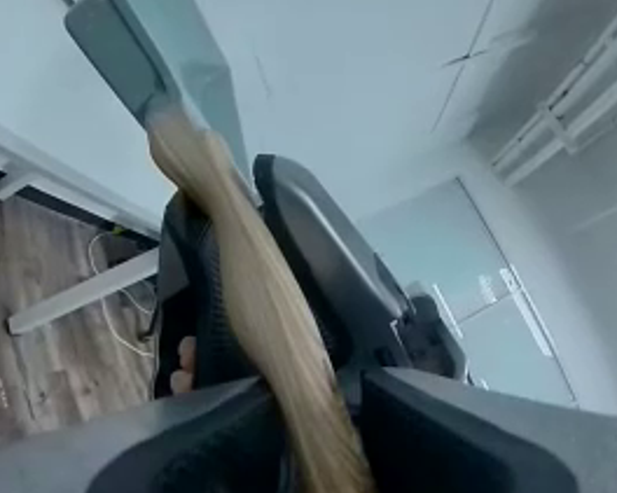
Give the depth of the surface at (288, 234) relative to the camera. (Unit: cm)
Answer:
about 11.1 centimetres
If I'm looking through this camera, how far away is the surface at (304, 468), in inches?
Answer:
about 3.8 inches
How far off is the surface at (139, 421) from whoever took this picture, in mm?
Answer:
about 78 millimetres
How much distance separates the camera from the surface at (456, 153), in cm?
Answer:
about 295.8 centimetres
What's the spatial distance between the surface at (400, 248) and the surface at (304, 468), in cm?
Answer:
about 298.2 centimetres
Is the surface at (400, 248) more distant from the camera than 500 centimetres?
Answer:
nope
